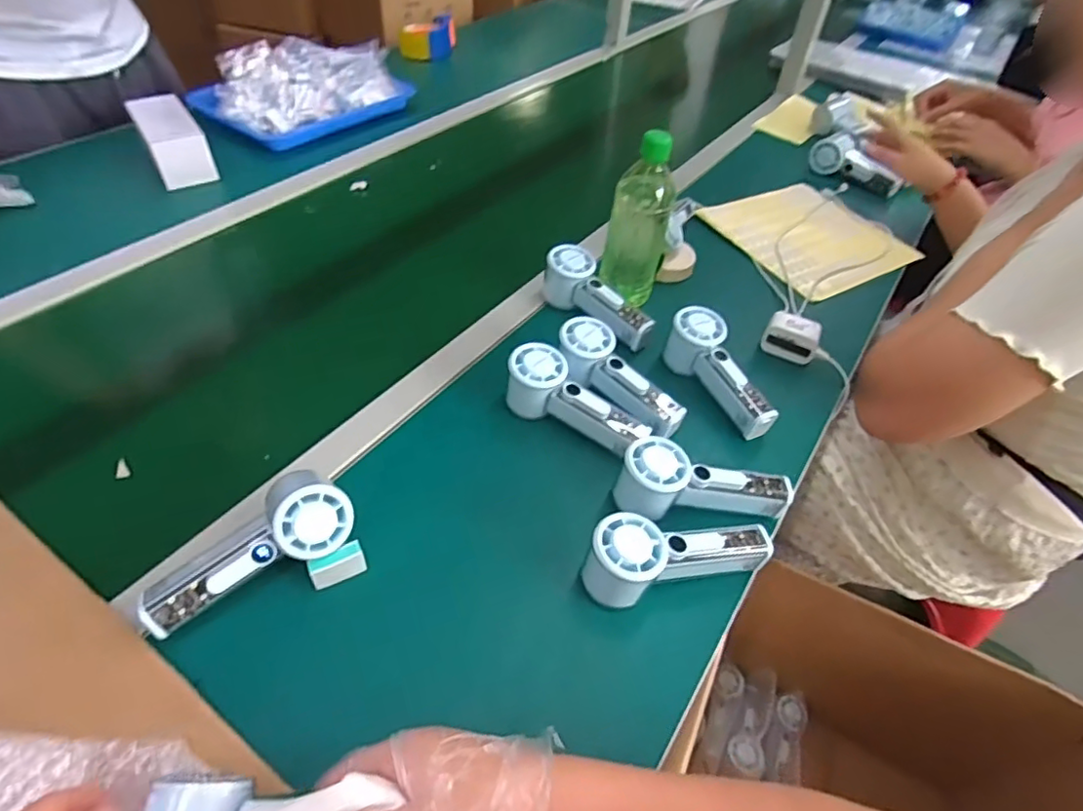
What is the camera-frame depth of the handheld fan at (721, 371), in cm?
65.1
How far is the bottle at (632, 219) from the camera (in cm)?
68.0
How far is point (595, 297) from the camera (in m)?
0.692
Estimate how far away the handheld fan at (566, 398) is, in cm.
60.1
